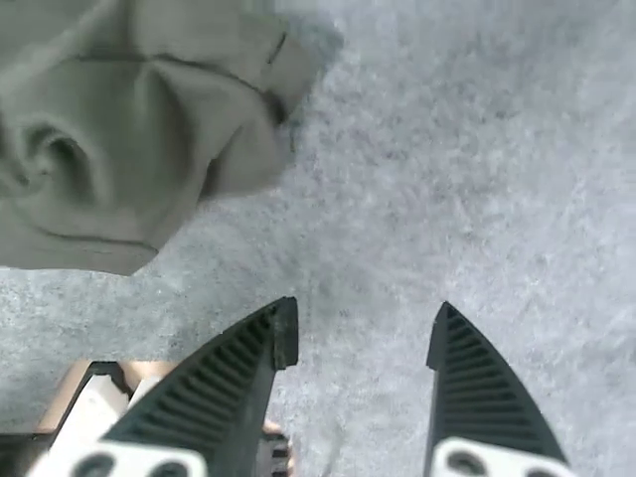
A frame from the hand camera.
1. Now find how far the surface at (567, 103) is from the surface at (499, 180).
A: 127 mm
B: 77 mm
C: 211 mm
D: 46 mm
D
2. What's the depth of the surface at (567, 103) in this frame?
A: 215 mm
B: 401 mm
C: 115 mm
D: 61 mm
A
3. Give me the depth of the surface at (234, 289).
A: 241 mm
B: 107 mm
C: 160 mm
A
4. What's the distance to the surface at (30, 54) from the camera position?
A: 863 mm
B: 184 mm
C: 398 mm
B
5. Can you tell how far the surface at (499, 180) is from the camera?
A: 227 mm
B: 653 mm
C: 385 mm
A
